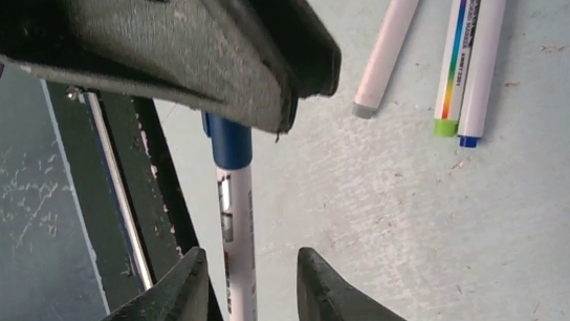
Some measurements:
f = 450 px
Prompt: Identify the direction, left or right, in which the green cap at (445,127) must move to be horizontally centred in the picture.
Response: Left

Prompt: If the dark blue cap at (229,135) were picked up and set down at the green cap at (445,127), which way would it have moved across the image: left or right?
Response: Right

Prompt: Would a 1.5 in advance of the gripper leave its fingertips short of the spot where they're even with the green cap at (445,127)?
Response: Yes

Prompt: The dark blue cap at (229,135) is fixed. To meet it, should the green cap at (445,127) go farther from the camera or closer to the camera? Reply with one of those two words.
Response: Closer

